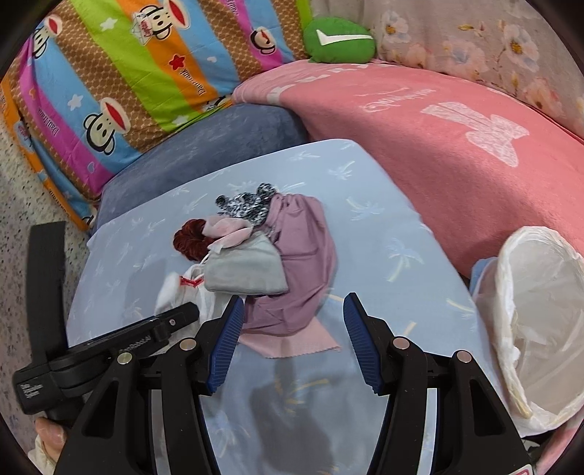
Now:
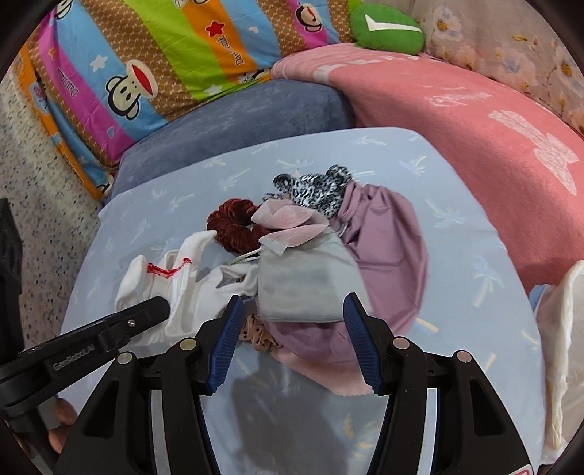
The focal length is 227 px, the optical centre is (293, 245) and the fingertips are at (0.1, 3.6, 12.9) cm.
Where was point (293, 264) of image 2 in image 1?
[230, 261]
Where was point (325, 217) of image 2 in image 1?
[254, 224]
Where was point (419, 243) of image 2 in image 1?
[324, 232]
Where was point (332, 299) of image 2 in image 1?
[260, 284]
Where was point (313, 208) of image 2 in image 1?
[244, 218]
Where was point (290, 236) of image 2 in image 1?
[225, 239]
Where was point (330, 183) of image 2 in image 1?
[256, 198]
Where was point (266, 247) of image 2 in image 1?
[212, 251]
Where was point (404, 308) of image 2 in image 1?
[315, 286]
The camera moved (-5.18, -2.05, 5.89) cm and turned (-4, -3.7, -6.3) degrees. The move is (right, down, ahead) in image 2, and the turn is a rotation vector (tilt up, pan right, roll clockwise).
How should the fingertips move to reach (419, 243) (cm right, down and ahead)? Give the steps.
Match in image 1: (324, 232)
Lens distortion: too large to triangulate
Depth by eye ≈ 16.0 cm
Right of the camera ≈ 10.0 cm
Down from the camera ≈ -0.2 cm
From the fingertips = (right, down, depth) - fingertips = (10.0, -0.2, 16.0) - (0.1, 3.6, 12.9) = (9.9, -3.8, 3.1) cm
Is that point where the fingertips would close? no
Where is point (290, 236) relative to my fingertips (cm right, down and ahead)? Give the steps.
Match in image 1: (225, 239)
Lens distortion: small
With the camera's turn undone = (225, 239) rotated by (4, 3.7, 6.3) degrees = (242, 217)
Shift in x = 242 - 290 = -48 px
Pixels from centre = 242 - 293 = -51 px
Depth = (focal length · move right - pixels from centre · move ahead) / shift = (227 · (-5.18) - (-51) · 5.89) / (-48) = (-1175.86 - (-300.39)) / (-48) = -875.47 / (-48) = 18.2 cm
Right of the camera = (x - centre x) · depth / focal length = (290 - 293) · 18.2 / 227 = -0.2 cm
Down from the camera = (y - centre y) · depth / focal length = (236 - 245) · 18.2 / 227 = -0.7 cm
From the fingertips = (right, down, depth) - fingertips = (-0.2, -0.7, 18.2) - (0.1, 3.6, 12.9) = (-0.3, -4.3, 5.3) cm
Is that point where the fingertips would close? no
